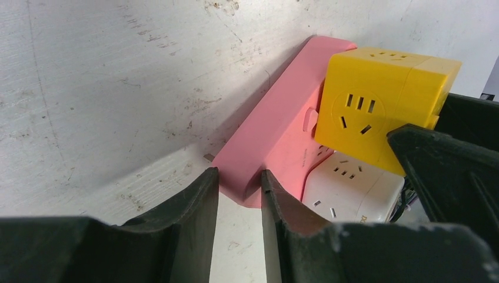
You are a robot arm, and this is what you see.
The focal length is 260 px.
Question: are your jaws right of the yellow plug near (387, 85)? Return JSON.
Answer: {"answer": false}

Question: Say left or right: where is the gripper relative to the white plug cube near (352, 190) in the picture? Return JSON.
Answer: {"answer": "left"}

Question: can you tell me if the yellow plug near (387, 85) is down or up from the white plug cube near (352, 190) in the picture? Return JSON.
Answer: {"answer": "up"}

